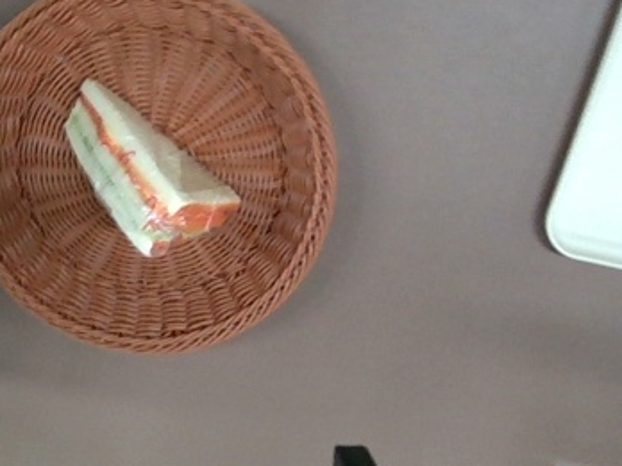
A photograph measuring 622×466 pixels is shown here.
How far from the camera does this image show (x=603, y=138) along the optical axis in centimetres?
57.9

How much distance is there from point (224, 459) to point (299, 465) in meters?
0.071

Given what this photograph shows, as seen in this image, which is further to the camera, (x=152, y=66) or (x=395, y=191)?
(x=395, y=191)

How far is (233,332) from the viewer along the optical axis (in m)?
0.557

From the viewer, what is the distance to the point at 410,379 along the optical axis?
2.098ft

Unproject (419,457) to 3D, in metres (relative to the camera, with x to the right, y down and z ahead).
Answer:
(0.099, 0.211, 0.666)

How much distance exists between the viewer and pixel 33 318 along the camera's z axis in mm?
601

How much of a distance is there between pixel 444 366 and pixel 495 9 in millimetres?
305

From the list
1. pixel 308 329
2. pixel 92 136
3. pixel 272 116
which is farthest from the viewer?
pixel 308 329

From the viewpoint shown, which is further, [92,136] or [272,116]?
[272,116]

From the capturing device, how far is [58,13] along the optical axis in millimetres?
479

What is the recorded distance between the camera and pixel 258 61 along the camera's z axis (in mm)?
511

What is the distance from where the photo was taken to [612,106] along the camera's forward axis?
22.53 inches

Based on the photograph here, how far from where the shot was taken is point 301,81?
49.9 centimetres

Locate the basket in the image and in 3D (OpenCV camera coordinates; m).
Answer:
(143, 163), at (-0.114, -0.047, 0.463)

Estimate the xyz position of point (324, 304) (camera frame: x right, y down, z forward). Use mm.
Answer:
(10, 62, 613)

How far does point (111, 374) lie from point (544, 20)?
18.46 inches

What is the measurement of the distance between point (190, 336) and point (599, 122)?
0.367 metres
